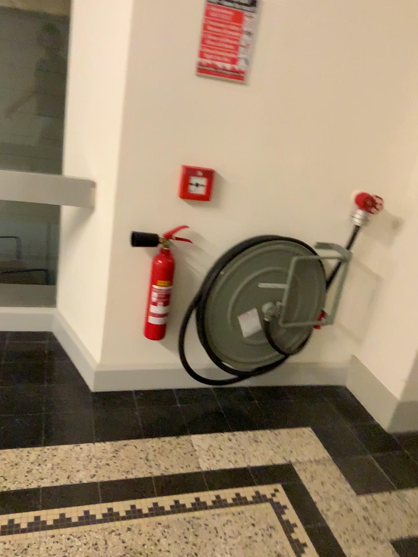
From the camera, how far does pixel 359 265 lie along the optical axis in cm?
241

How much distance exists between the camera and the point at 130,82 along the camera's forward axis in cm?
174

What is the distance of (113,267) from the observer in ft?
6.61

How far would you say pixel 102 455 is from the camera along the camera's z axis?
1.83 m

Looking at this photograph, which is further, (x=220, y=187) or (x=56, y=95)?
(x=56, y=95)

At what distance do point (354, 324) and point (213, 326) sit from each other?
889 millimetres

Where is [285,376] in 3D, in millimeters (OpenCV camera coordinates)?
(411, 543, 2520)

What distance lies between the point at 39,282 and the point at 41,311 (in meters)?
0.21

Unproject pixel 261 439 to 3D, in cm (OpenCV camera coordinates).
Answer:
(23, 73, 207)

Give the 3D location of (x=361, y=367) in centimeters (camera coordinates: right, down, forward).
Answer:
(81, 48, 246)

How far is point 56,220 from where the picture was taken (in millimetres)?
2441

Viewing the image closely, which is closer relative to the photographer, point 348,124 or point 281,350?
point 348,124

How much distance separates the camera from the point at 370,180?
220cm

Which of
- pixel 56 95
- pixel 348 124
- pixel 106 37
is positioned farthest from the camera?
pixel 56 95

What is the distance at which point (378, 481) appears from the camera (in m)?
1.95

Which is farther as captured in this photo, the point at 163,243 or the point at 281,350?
the point at 281,350

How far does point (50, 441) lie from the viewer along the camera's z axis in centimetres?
185

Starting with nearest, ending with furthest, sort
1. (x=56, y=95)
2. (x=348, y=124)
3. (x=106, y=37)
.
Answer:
(x=106, y=37), (x=348, y=124), (x=56, y=95)

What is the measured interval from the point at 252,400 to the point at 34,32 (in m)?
2.01

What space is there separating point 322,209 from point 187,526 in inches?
57.5

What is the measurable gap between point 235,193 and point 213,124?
12.4 inches

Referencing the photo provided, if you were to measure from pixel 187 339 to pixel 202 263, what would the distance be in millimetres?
415

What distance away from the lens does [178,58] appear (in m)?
1.76
